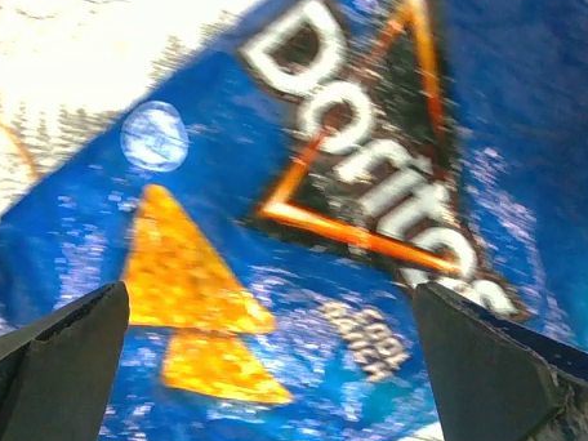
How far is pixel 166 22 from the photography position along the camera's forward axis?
0.231m

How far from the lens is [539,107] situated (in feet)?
0.501

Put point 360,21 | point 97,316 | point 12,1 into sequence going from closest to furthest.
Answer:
1. point 97,316
2. point 360,21
3. point 12,1

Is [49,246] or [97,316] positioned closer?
[97,316]

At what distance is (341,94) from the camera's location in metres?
0.178

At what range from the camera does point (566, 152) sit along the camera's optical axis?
0.501 feet

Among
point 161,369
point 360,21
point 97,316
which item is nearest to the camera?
point 97,316

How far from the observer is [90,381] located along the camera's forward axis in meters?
0.117

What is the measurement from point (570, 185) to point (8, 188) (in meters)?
0.263

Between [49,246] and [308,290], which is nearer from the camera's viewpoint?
[308,290]

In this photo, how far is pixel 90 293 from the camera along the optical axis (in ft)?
0.420

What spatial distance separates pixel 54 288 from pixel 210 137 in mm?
110

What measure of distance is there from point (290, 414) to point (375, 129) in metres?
0.118

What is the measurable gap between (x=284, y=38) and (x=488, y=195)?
8.8 centimetres

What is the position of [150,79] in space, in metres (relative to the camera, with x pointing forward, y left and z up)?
(0.235, 0.068, 0.067)

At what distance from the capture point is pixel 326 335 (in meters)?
0.195

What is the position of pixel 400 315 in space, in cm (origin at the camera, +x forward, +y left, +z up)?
(18.8, -3.9, -3.5)

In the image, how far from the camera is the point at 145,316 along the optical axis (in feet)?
0.713

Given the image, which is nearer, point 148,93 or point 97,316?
point 97,316

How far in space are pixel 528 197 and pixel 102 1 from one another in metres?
0.210

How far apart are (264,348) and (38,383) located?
4.65 inches

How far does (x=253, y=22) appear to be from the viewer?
7.15 inches

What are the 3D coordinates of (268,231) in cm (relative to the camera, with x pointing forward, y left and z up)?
(19.2, 1.0, -0.4)
